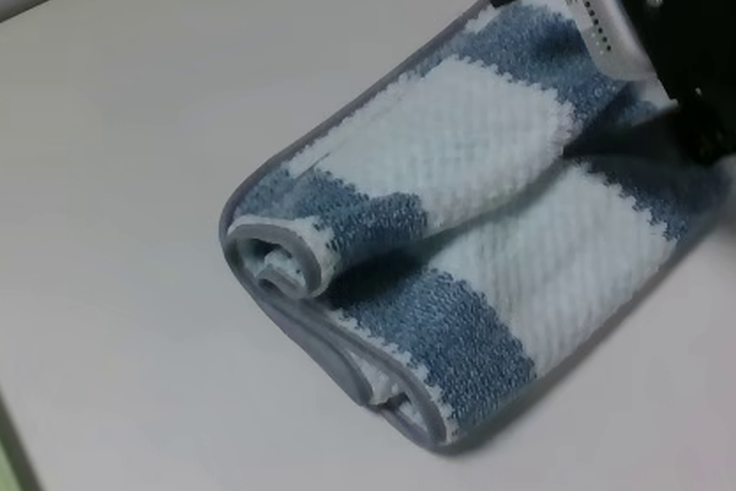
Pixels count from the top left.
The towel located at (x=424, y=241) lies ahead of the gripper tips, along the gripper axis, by 31cm.
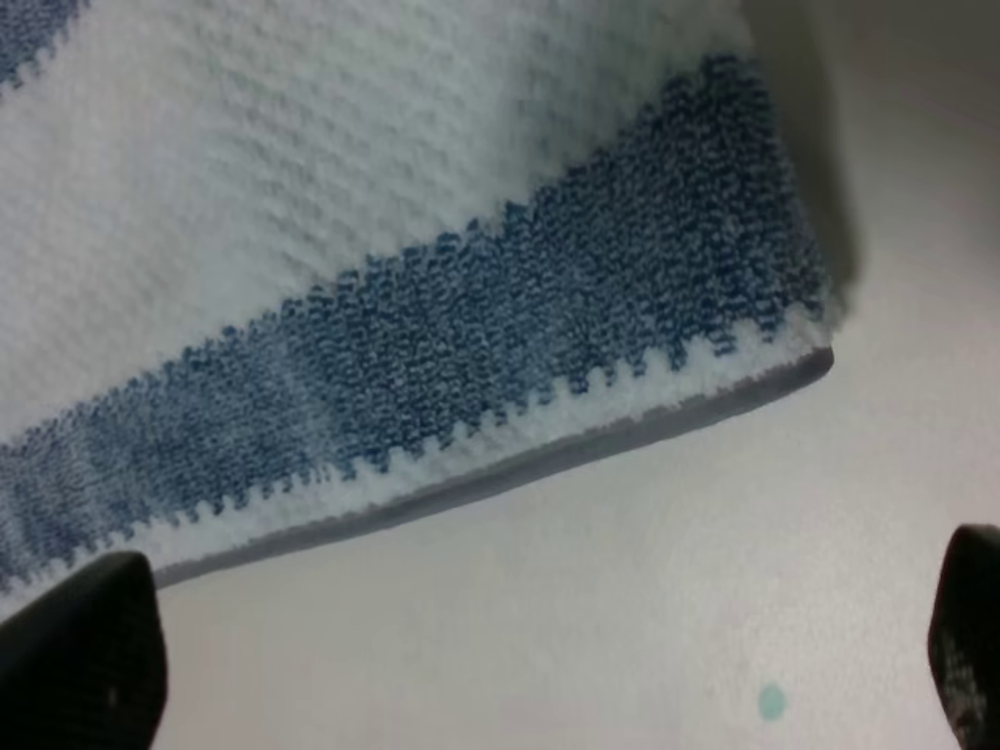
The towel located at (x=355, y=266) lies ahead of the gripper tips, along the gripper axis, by 11cm.
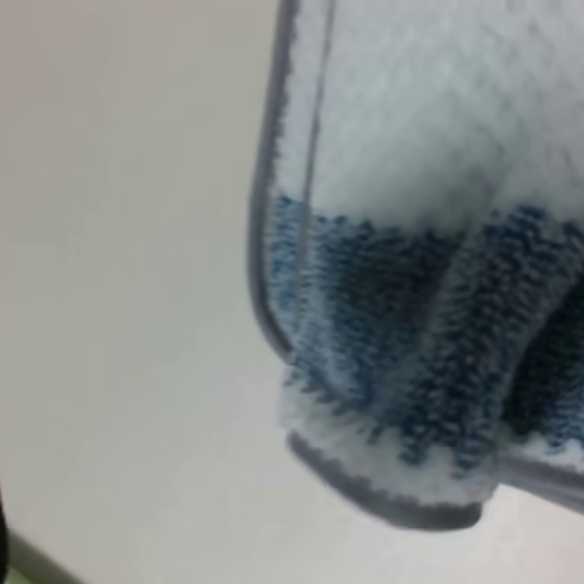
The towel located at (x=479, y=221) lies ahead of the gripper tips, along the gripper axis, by 4cm.
